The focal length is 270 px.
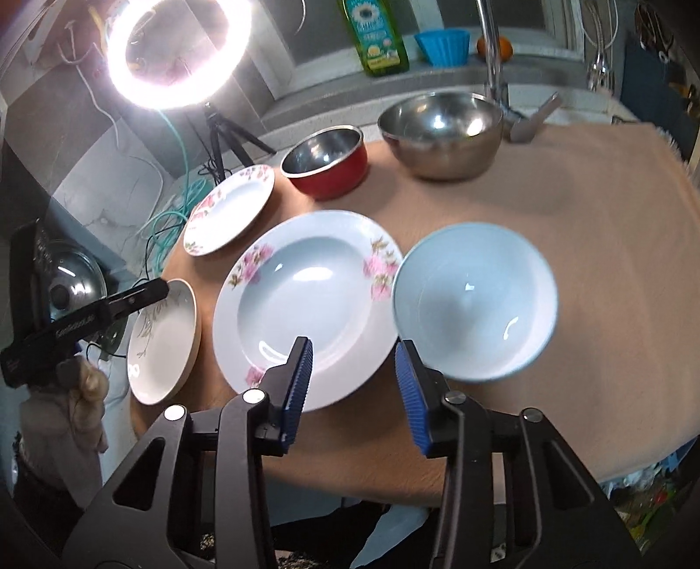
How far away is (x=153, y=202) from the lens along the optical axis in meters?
0.564

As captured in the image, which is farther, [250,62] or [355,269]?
[250,62]

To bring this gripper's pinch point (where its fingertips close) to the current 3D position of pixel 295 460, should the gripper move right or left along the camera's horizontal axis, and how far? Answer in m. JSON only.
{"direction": "left", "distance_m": 0.048}

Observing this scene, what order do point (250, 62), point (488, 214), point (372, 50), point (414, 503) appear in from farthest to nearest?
point (250, 62), point (372, 50), point (488, 214), point (414, 503)

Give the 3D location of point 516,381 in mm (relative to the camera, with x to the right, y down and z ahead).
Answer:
(126, 80, 168)

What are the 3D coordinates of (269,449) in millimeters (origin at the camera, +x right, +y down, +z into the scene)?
(-23, 48, 63)

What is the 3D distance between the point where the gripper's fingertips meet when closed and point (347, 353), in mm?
82

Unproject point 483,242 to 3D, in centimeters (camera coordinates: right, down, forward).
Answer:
(9.9, -2.6, 18.4)

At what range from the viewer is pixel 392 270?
0.735 feet

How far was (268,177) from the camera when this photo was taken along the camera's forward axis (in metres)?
0.367

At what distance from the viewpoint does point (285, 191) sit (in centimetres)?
37.9

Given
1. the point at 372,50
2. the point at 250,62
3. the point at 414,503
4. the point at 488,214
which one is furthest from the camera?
the point at 250,62

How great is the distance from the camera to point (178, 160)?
0.574m

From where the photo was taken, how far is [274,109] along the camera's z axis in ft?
1.635

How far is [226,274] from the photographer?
13.06 inches

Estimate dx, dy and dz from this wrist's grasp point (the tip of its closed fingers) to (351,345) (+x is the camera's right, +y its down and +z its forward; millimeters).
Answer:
(-1, 18, 85)

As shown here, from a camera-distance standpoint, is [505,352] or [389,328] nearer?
[505,352]

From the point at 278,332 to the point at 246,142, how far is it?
49.2cm

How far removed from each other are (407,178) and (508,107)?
0.191 m

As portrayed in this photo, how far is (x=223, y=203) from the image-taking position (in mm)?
407

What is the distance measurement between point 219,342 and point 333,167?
0.217 metres

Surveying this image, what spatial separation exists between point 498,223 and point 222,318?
0.298 metres

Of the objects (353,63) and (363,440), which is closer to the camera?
(363,440)

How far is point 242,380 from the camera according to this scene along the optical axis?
213 millimetres

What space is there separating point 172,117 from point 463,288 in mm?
698

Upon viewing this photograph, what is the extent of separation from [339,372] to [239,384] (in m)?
0.091

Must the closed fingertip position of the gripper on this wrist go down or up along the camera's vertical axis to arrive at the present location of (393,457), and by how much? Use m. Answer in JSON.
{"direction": "down", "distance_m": 0.099}
